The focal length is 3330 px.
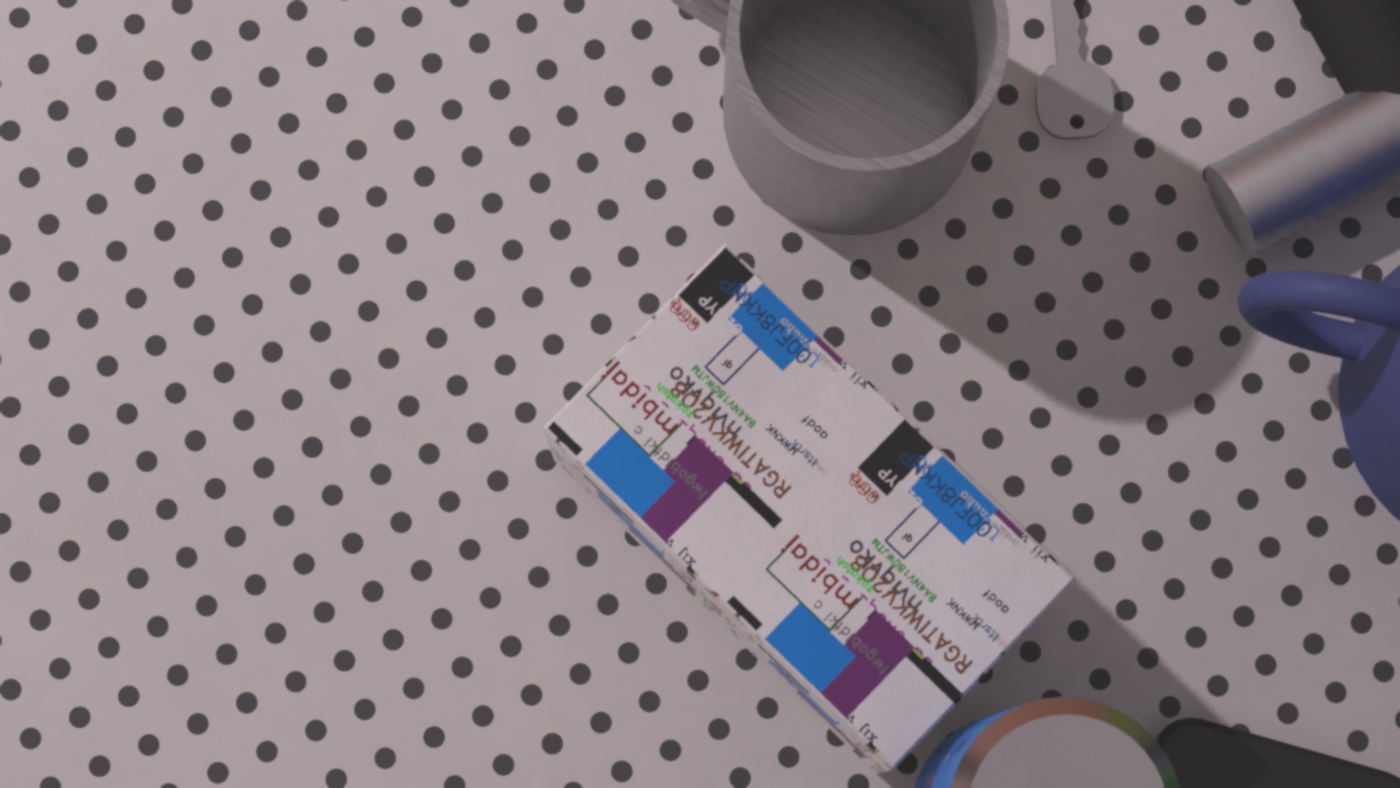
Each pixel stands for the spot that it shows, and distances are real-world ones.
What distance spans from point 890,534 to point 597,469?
73 millimetres

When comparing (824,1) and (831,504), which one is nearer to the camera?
(831,504)

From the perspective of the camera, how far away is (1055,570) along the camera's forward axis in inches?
31.74

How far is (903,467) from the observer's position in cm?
80.9

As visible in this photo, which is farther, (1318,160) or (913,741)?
(1318,160)

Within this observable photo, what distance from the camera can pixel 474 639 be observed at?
0.880m

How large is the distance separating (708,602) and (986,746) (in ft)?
0.410

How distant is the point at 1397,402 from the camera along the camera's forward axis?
2.695 feet

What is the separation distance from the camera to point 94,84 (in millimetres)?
899

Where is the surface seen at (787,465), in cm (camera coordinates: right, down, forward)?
(2.1, 1.7, 80.9)

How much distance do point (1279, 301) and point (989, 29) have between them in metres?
0.098

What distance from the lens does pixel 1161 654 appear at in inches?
34.66

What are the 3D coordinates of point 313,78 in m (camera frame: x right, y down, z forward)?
(-0.104, -0.085, 0.899)

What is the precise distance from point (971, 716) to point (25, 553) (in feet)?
0.833

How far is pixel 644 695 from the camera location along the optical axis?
2.882ft

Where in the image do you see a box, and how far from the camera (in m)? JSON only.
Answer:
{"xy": [804, 510], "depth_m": 0.808}

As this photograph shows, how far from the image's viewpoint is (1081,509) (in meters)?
0.885

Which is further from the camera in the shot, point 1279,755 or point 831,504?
point 1279,755
